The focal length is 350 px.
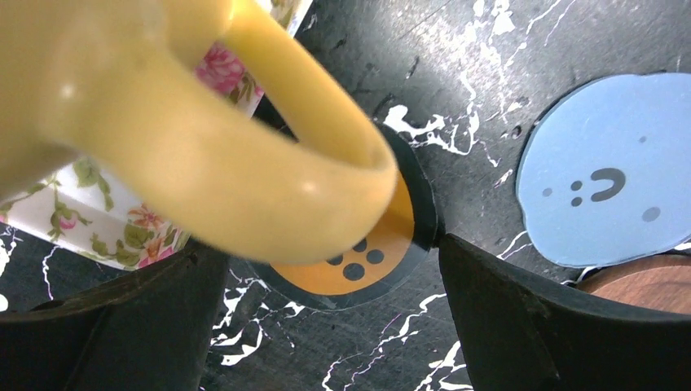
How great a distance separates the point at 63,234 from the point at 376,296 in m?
0.129

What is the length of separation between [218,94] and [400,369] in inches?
6.41

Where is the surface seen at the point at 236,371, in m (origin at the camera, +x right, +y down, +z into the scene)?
(-0.055, 0.093, 0.190)

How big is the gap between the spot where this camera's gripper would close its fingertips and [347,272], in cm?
1.8

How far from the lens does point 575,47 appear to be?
4.59 inches

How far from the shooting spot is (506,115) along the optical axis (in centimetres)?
12.7

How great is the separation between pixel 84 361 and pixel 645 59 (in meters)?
0.179

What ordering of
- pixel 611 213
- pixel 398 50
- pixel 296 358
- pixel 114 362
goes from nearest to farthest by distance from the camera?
pixel 114 362 → pixel 398 50 → pixel 611 213 → pixel 296 358

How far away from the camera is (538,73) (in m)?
0.120

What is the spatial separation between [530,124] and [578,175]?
3.0 centimetres

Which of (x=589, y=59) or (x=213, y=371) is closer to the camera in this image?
(x=589, y=59)

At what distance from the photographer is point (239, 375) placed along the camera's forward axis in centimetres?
19.1

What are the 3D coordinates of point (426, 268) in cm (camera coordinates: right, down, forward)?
(3.9, 3.1, 15.8)

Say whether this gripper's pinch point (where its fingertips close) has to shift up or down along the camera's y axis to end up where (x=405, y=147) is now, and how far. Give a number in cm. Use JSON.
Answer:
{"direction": "up", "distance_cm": 3.7}

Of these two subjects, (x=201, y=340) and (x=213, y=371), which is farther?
(x=213, y=371)

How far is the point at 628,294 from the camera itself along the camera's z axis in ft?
0.518

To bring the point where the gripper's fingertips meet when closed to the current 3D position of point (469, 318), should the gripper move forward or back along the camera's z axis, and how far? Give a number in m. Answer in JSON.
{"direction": "back", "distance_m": 0.033}

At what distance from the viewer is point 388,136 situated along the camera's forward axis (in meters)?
0.129

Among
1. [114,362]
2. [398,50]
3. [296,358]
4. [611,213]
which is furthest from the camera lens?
[296,358]

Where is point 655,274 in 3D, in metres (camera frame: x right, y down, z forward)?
(0.137, 0.033, 0.151)

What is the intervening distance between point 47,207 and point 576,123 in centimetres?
20.0

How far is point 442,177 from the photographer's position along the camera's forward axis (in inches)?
5.43

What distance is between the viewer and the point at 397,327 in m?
0.175

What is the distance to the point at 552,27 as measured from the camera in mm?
114

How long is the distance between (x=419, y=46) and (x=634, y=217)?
4.58 inches

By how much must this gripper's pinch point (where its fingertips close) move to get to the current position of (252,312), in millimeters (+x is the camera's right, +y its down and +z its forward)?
(-40, 37, 21)

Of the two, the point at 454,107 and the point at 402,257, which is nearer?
the point at 454,107
